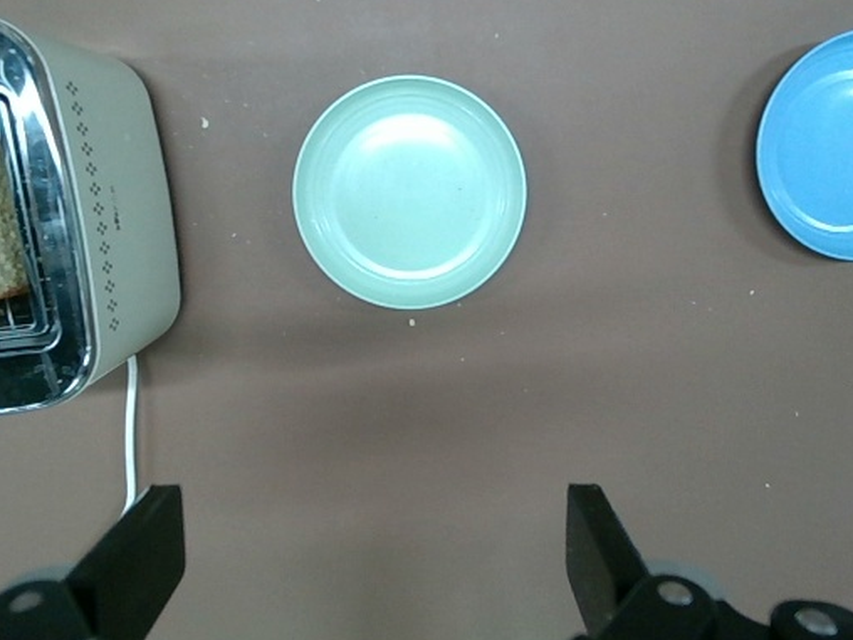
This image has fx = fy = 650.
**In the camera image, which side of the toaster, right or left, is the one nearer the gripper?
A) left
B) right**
B

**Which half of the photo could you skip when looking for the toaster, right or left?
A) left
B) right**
B

